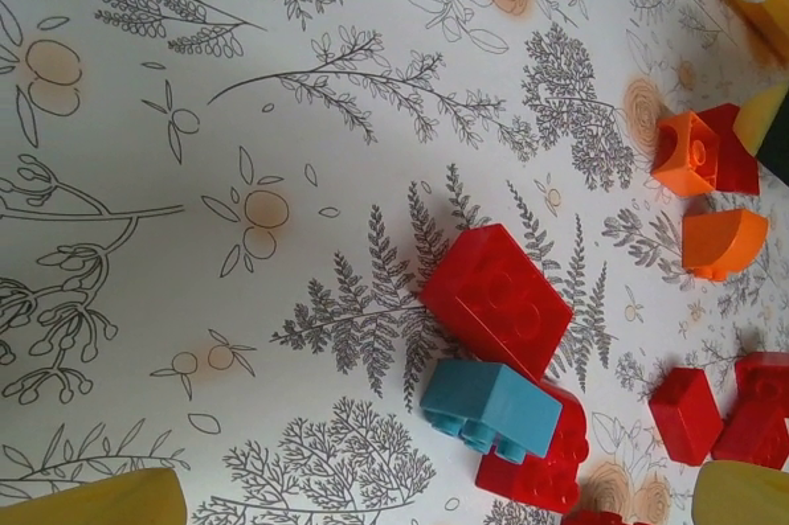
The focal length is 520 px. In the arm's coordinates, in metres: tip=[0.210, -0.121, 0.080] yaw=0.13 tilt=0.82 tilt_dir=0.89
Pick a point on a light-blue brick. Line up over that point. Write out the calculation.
Light-blue brick: at (490, 407)
Where the gripper would land: (290, 436)
Gap right in the picture ≈ 0.048 m
Gap up in the picture ≈ 0.007 m
Picture right, in the arm's axes = (cos(yaw), sin(yaw)) = (cos(0.13), sin(0.13)) = (0.992, 0.130)
Picture up, in the arm's axes = (-sin(yaw), cos(yaw)) = (-0.130, 0.992)
Move = gap right × picture right + gap up × picture up = 0.048 × (0.992, 0.130) + 0.007 × (-0.130, 0.992) = (0.047, 0.013) m
Target = tip + move = (0.210, -0.121) + (0.047, 0.013) = (0.257, -0.108) m
Distance to move = √(0.047² + 0.013²) = 0.049 m
Already lined up (within 0.02 m)? 0.049 ≥ 0.02, so no
